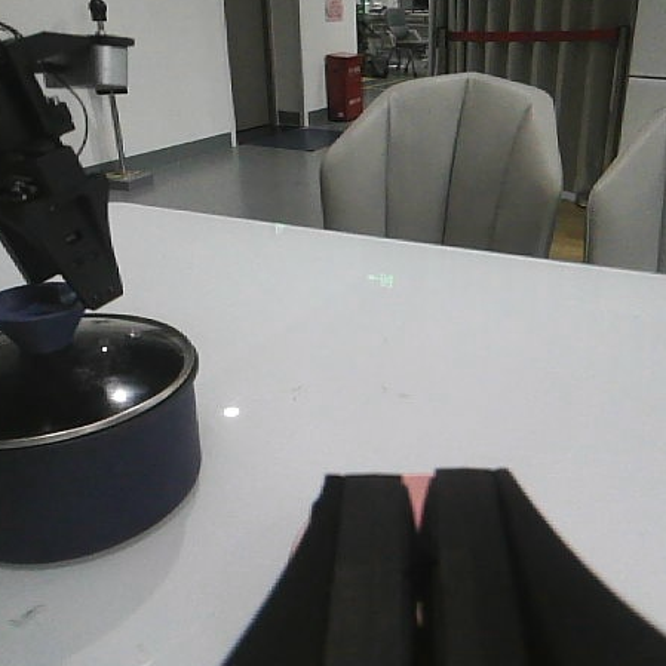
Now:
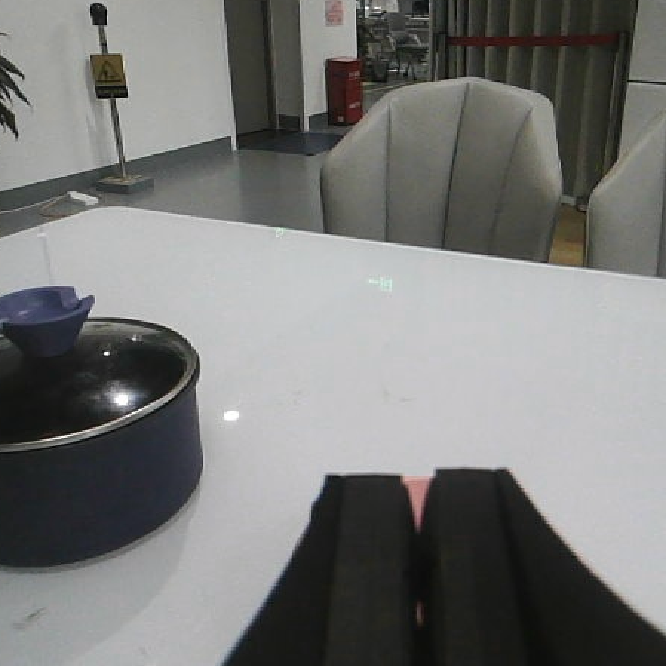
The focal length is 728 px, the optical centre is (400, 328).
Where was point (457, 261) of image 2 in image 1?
[457, 257]
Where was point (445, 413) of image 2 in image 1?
[445, 409]
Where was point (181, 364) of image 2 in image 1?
[180, 360]
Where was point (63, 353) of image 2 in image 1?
[60, 349]
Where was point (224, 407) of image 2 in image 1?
[224, 403]
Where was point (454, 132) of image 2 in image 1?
[454, 128]
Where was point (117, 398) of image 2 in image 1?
[115, 394]
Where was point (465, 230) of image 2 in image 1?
[464, 226]
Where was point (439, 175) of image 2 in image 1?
[439, 171]
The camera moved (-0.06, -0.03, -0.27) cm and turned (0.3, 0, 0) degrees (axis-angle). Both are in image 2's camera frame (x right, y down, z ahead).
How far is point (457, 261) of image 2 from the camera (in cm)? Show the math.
Same point in image 1: (457, 257)
Lens distortion: small
Without the rotation = (457, 257) rotated by (-0.3, 0, 0) degrees = (457, 261)
Disparity in x = 457 - 457 = 0 px, too small to triangulate
Estimated depth ≈ 94.6 cm
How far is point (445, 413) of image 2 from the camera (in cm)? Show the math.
Same point in image 1: (445, 409)
Lens distortion: small
Without the rotation = (445, 409) rotated by (-0.3, 0, 0) degrees = (445, 413)
Disparity in x = 445 - 445 = 0 px, too small to triangulate
Estimated depth ≈ 60.0 cm
